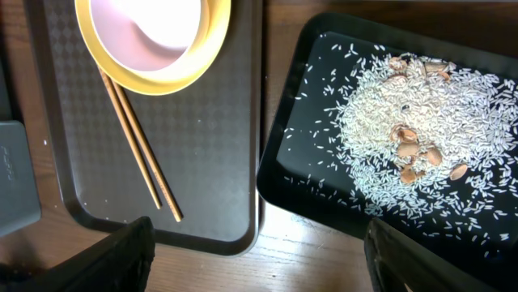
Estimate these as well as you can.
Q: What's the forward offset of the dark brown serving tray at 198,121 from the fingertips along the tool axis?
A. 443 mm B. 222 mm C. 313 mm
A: B. 222 mm
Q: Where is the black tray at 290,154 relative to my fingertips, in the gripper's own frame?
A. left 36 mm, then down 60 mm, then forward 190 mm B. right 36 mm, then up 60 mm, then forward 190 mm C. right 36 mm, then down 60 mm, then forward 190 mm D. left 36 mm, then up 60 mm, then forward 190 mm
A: C. right 36 mm, then down 60 mm, then forward 190 mm
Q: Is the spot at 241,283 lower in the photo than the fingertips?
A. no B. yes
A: B. yes
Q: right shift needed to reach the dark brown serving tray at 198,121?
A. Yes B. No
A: B. No
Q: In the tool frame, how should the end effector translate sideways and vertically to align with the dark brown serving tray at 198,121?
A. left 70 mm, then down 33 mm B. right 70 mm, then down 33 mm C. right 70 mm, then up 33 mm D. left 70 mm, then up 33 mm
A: A. left 70 mm, then down 33 mm
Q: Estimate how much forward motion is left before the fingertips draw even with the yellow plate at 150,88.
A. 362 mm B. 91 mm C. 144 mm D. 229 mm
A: D. 229 mm
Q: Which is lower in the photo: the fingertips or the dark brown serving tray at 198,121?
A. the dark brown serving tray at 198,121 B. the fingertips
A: B. the fingertips
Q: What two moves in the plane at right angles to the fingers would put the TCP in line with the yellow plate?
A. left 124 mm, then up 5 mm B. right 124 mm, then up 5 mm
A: A. left 124 mm, then up 5 mm
